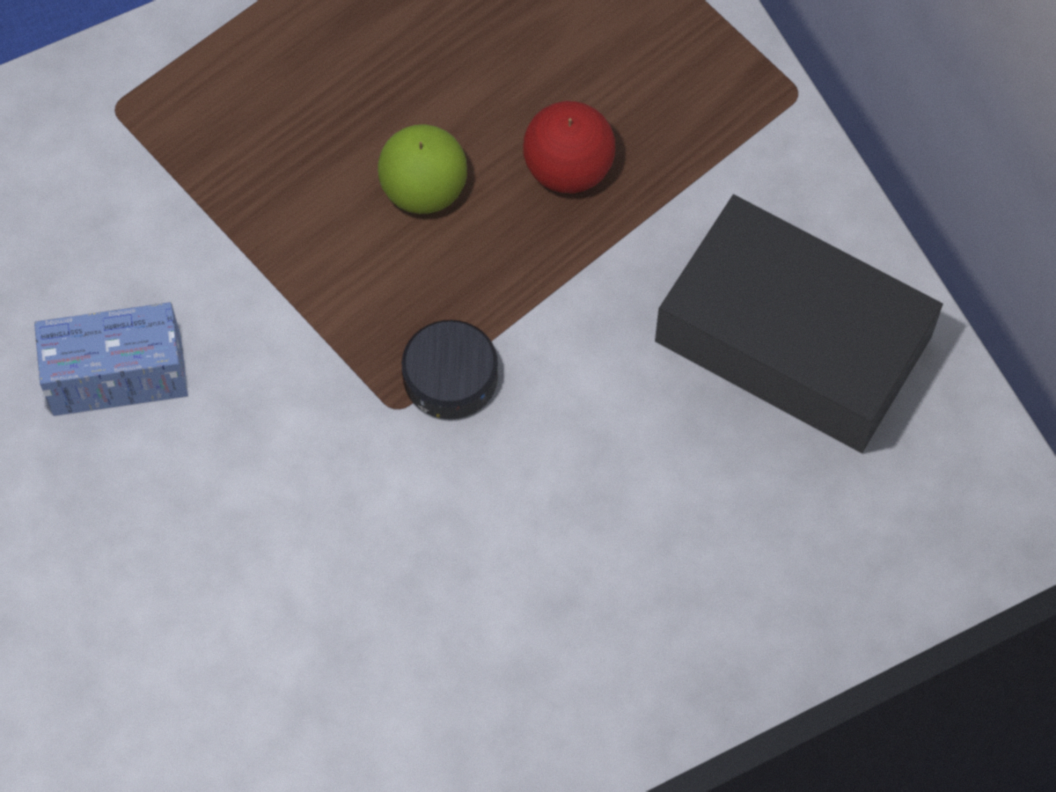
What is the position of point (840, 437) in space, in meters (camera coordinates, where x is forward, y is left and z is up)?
(2.170, -0.275, -0.037)

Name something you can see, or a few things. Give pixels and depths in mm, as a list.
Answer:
- can (450, 369): 2168 mm

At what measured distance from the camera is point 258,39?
234.8cm

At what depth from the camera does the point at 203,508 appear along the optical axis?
2.15m

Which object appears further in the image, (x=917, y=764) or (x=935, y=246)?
(x=935, y=246)

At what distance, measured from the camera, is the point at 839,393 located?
6.962 ft

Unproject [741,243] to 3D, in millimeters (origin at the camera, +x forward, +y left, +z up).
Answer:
(2182, -189, 135)

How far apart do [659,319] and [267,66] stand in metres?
0.47

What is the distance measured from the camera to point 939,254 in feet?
8.55

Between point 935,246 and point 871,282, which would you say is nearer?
point 871,282

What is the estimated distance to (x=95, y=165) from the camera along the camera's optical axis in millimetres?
2293

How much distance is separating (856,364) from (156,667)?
25.71 inches

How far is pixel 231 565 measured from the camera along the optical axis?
2130 mm

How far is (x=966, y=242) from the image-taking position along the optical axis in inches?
99.36

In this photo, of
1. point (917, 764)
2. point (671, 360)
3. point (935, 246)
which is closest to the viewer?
point (917, 764)

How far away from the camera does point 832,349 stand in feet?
7.02

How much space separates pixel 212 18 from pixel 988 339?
86.8cm

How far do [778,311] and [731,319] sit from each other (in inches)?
1.64
